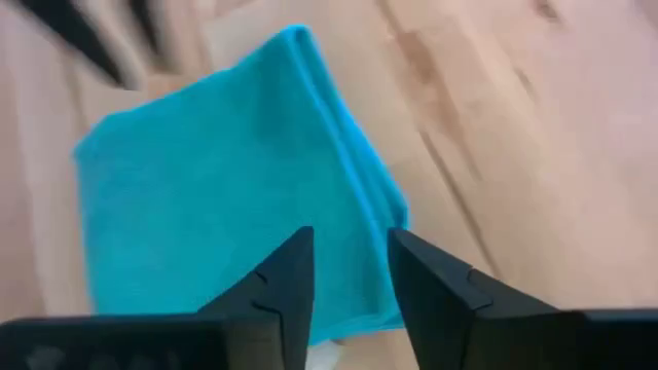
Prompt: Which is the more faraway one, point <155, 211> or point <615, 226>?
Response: point <155, 211>

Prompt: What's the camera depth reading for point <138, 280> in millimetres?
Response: ~166 mm

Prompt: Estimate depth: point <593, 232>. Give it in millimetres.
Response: ~143 mm

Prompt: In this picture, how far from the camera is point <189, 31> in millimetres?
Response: ~202 mm

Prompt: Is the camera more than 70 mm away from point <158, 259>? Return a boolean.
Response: true

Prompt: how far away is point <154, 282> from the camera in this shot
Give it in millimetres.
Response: ~164 mm

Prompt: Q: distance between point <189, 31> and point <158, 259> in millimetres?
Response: ~135 mm

